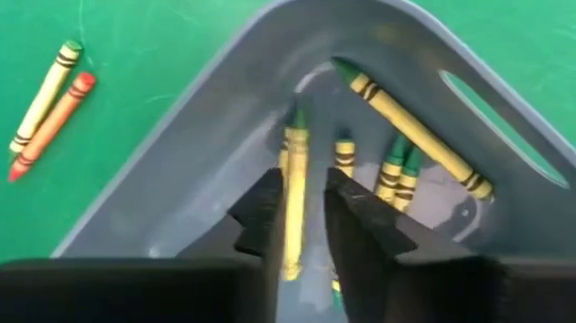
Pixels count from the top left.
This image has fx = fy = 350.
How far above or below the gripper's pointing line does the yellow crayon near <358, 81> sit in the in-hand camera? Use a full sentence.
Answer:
In the eye-in-hand camera, the up/down gap between the gripper's aim and the yellow crayon near <358, 81> is 0.021 m up.
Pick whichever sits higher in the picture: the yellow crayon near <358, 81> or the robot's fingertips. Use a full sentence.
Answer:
The yellow crayon near <358, 81> is higher in the picture.
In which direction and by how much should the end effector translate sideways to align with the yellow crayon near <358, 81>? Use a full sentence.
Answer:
Measured sideways from the fingers, the position of the yellow crayon near <358, 81> is 0.026 m to the right.
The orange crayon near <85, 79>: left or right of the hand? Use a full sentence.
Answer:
To reach the orange crayon near <85, 79>, the hand has to go left.
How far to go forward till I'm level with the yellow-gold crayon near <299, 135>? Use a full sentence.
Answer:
To be level with the yellow-gold crayon near <299, 135>, the gripper must still advance 0.050 m.
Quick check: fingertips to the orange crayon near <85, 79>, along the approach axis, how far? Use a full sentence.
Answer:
The remaining forward travel before the fingers are even with the orange crayon near <85, 79> is 0.094 m.
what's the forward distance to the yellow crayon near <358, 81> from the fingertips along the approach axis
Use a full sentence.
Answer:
Depth-wise, along the approach, the yellow crayon near <358, 81> lies in front of the fingers by 0.057 m.
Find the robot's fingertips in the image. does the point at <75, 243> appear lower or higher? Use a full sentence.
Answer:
In the image, the point at <75, 243> appears lower than the robot's fingertips.
